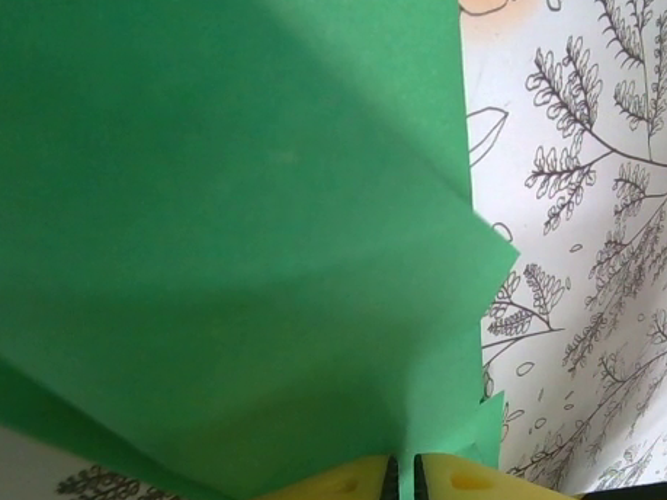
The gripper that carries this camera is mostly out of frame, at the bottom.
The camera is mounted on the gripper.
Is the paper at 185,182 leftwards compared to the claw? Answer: Yes.
